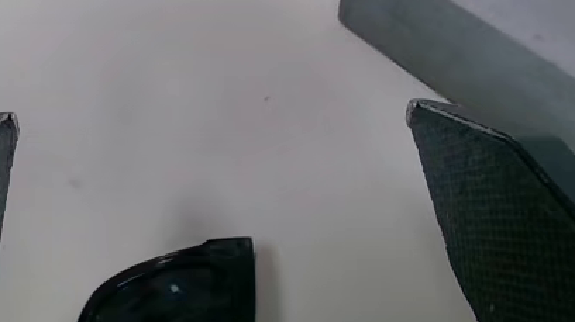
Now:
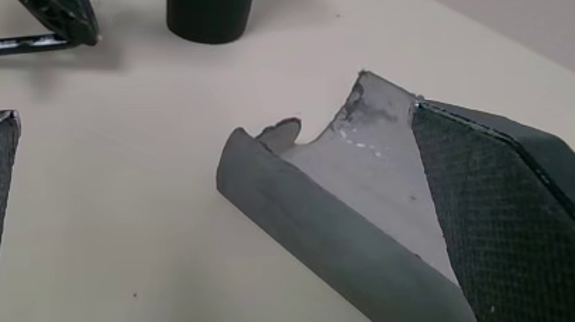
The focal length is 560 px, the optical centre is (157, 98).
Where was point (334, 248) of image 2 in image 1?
[464, 62]
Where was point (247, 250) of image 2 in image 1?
[371, 69]
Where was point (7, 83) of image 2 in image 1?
out of view
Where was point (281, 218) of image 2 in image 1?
[407, 39]
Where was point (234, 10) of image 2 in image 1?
out of view
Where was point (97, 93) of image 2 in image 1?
out of view
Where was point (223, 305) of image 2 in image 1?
[351, 110]
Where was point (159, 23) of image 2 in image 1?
out of view
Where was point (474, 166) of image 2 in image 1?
on the gripper
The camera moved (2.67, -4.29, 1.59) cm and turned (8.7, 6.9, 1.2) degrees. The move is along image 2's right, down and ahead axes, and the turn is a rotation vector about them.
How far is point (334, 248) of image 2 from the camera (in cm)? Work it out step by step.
In image 1: (464, 62)
Lens distortion: small
With the camera's turn undone = (464, 62) rotated by (-8.7, -6.9, -1.2) degrees = (382, 142)
Disparity in y = 142 - 248 = -106 px
Pixels from centre = 142 - 98 = 44 px
Depth = (focal length × move down - pixels from centre × move ahead) / disparity = (560 × (-4.29) - 44 × 1.59) / (-106) = (-2402.4 - 69.96) / (-106) = -2472.36 / (-106) = 23.3 cm
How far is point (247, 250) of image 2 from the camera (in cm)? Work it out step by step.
In image 1: (371, 69)
Lens distortion: small
With the camera's turn undone = (371, 69) rotated by (-8.7, -6.9, -1.2) degrees = (297, 150)
Disparity in y = 150 - 250 = -100 px
Pixels from centre = 150 - 98 = 52 px
Depth = (focal length × move down - pixels from centre × move ahead) / disparity = (560 × (-4.29) - 52 × 1.59) / (-100) = (-2402.4 - 82.68) / (-100) = -2485.08 / (-100) = 24.9 cm
